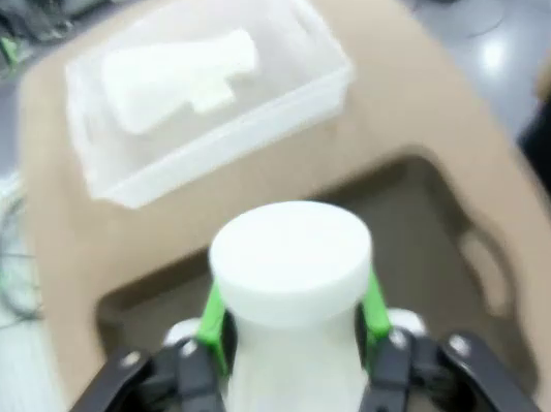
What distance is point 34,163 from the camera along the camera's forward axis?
454mm

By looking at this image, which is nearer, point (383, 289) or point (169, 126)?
point (383, 289)

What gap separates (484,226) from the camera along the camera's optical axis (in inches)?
12.38

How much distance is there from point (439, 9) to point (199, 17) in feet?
4.878

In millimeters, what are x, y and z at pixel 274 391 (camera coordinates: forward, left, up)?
(126, 1, -68)

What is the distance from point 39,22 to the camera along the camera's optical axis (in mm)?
1650

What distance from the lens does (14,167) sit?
60.38 inches

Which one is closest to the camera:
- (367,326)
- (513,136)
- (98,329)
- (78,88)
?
(367,326)

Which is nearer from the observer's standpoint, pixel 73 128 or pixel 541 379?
pixel 541 379

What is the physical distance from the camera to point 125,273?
387 millimetres

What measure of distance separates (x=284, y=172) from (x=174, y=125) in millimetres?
150

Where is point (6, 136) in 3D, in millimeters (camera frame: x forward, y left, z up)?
(1609, 1428, 365)

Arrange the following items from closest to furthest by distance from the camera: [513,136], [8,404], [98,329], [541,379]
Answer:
[541,379], [98,329], [8,404], [513,136]

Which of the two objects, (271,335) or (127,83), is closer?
(271,335)

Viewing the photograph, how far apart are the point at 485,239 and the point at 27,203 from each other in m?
0.553

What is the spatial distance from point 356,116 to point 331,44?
0.293 feet

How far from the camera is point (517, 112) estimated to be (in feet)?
4.114

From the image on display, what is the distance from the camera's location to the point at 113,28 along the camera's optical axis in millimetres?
511

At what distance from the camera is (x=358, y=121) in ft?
1.316

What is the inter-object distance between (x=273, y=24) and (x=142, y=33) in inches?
6.74

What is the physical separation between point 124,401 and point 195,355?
0.081ft

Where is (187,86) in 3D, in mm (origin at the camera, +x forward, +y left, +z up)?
(401, 99, 134)

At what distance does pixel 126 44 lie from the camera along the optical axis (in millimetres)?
416
